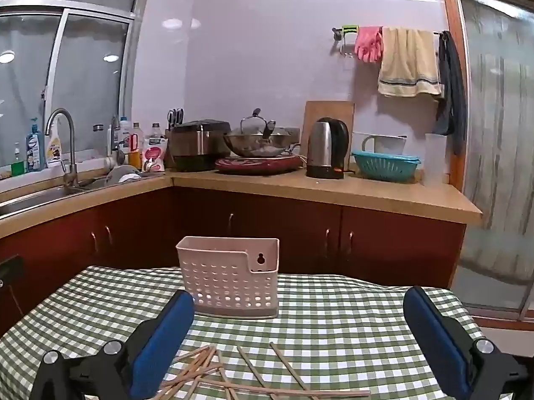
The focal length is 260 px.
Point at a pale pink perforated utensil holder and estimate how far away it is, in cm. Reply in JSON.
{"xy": [228, 275], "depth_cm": 43.9}
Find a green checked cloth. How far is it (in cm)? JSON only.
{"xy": [341, 330], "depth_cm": 44.3}
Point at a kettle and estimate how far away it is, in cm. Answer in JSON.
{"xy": [329, 136], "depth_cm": 91.5}
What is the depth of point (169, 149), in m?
1.114
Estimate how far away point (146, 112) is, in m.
1.328
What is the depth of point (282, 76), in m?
1.269
